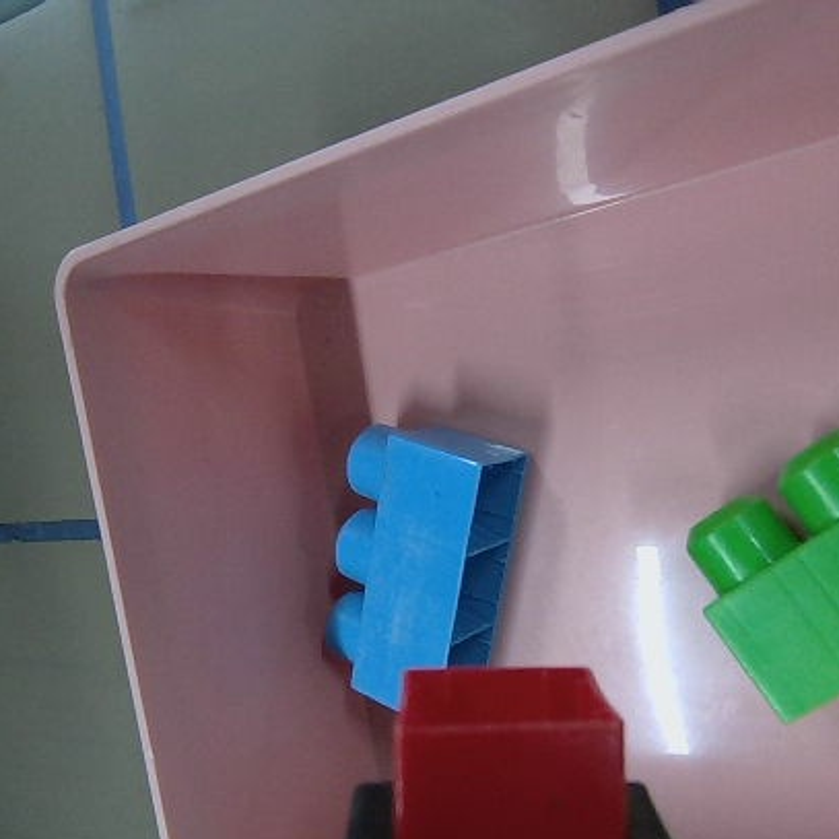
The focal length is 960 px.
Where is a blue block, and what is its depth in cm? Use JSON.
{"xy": [427, 551], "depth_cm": 32.0}
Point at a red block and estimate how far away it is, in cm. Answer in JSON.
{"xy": [510, 829], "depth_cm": 13.4}
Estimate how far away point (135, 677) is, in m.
0.30
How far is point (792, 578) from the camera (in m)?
0.26
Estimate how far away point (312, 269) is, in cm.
33.6
